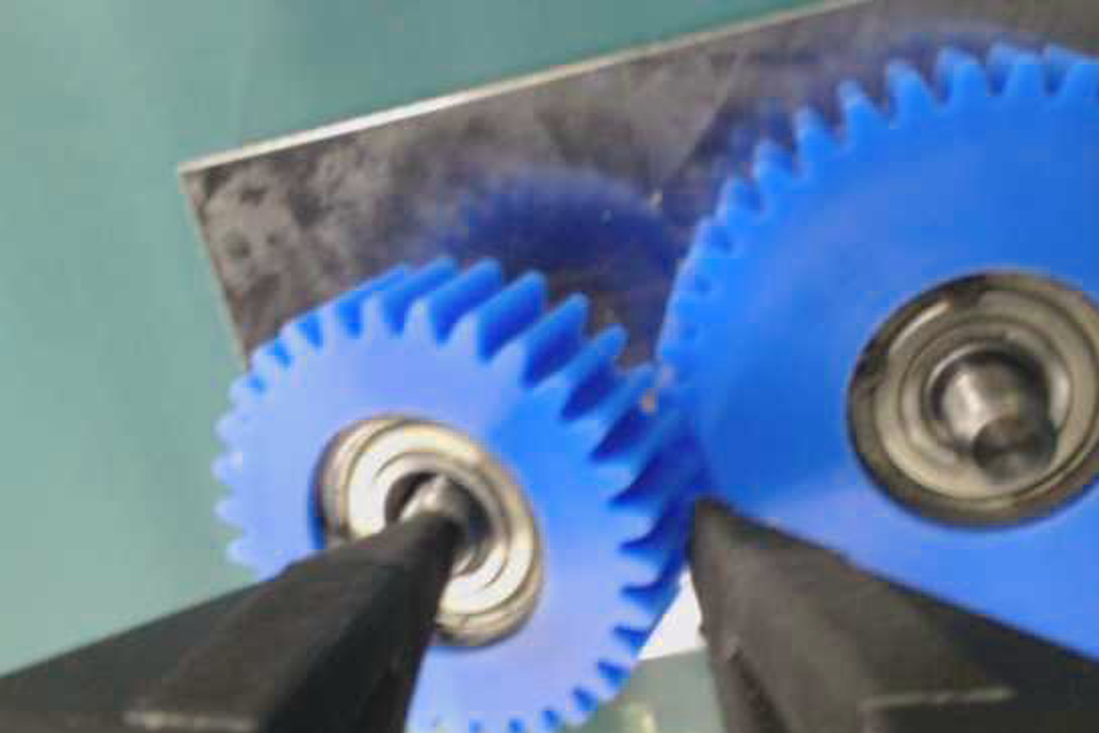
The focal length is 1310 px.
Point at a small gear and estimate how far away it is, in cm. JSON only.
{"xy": [536, 425], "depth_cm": 15.2}
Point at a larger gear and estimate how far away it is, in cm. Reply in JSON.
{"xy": [837, 265], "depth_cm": 16.0}
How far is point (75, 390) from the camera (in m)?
0.245
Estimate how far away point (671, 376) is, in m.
0.169
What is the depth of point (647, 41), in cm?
20.5
